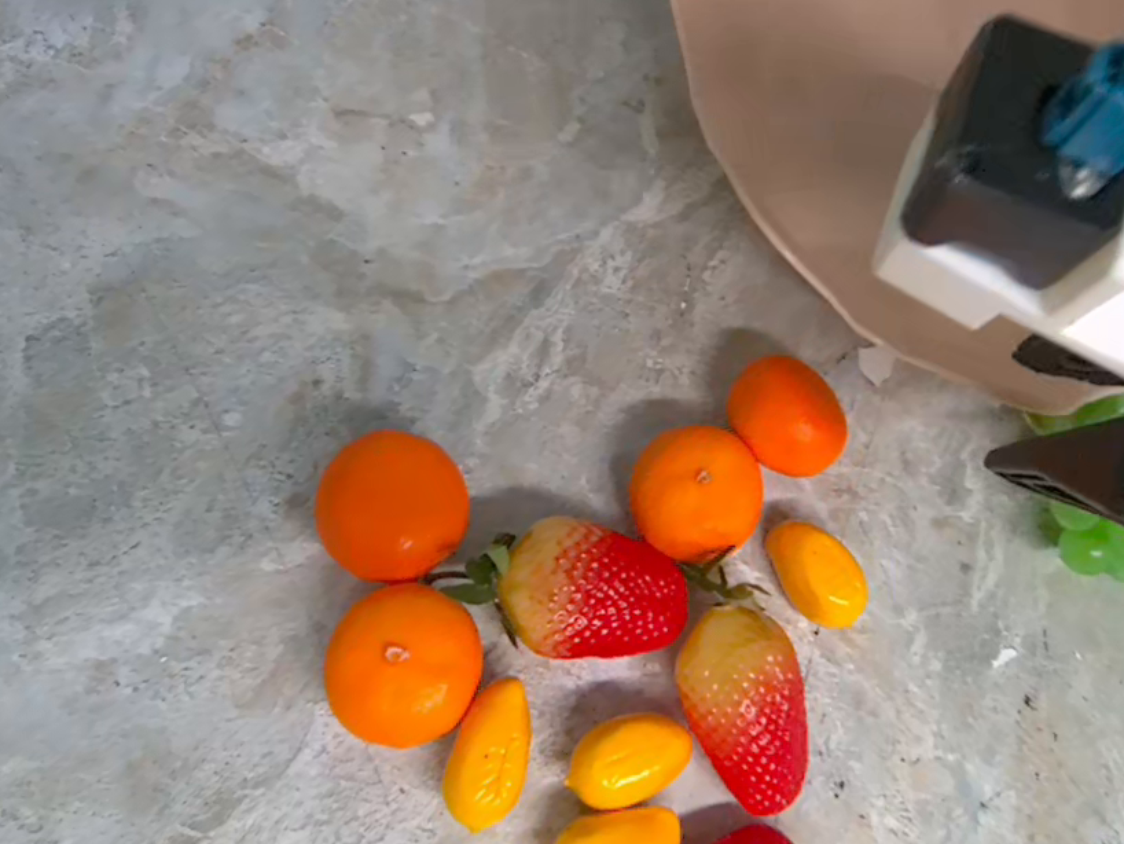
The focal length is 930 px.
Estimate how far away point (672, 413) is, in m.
0.330
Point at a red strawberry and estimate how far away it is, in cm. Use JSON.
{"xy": [741, 670], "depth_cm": 27.8}
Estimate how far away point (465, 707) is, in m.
0.263
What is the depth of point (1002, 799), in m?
0.321
